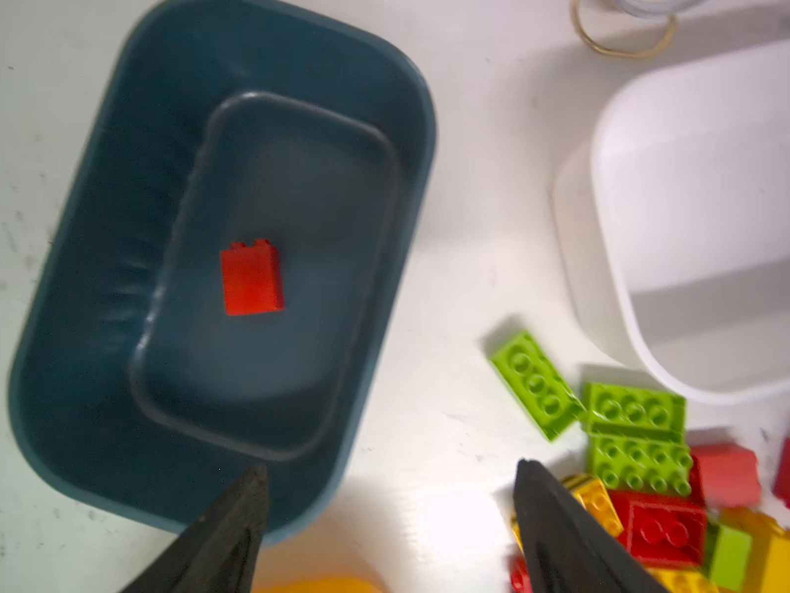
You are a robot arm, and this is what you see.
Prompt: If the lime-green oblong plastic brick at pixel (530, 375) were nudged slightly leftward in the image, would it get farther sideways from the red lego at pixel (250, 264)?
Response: No

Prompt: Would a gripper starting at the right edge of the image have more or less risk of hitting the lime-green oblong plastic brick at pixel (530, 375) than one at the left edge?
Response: More

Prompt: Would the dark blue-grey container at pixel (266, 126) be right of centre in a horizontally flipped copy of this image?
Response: Yes

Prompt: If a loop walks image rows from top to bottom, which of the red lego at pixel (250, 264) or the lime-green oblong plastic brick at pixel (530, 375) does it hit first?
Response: The red lego

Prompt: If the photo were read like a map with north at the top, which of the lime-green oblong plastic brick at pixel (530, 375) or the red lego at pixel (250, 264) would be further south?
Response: The lime-green oblong plastic brick

